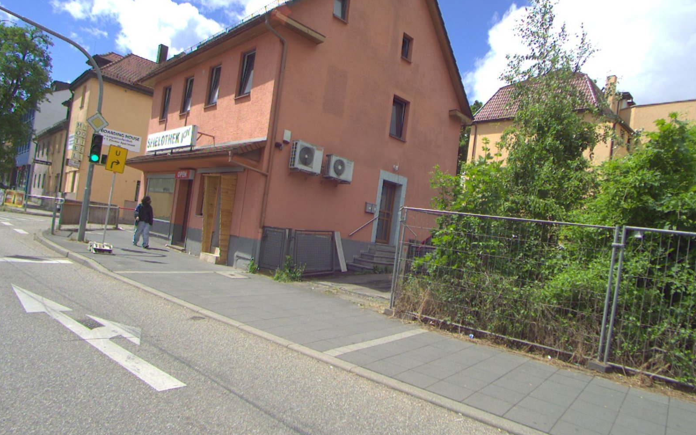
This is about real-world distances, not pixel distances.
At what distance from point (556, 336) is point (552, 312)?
43 centimetres

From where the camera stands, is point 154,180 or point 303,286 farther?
point 154,180

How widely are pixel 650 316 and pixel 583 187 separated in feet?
9.74

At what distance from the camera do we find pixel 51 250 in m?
11.5

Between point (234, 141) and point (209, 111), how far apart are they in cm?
236

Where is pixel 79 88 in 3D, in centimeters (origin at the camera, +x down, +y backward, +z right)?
(-833, -3020, -1800)

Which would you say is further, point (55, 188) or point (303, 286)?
point (55, 188)

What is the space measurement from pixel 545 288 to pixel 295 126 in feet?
25.4

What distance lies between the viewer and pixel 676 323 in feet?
17.7

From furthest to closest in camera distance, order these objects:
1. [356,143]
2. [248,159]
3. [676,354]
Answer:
[356,143]
[248,159]
[676,354]

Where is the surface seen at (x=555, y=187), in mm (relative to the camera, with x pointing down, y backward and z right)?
(-534, -7932, 3861)

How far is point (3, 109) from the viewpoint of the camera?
31.7 m

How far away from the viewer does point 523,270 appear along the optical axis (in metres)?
8.32

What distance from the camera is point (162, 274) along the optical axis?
9.68m

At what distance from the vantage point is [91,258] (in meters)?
10.2

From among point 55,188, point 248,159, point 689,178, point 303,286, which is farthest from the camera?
point 55,188

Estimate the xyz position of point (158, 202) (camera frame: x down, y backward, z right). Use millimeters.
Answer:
(-572, -17286, -7387)

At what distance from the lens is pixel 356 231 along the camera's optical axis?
14.0 m

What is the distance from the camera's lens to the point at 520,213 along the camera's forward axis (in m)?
9.08

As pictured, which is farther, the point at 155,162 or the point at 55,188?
the point at 55,188

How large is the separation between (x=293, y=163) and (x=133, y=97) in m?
22.2

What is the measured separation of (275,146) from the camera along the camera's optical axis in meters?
11.8

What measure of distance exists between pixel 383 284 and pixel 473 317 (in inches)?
179
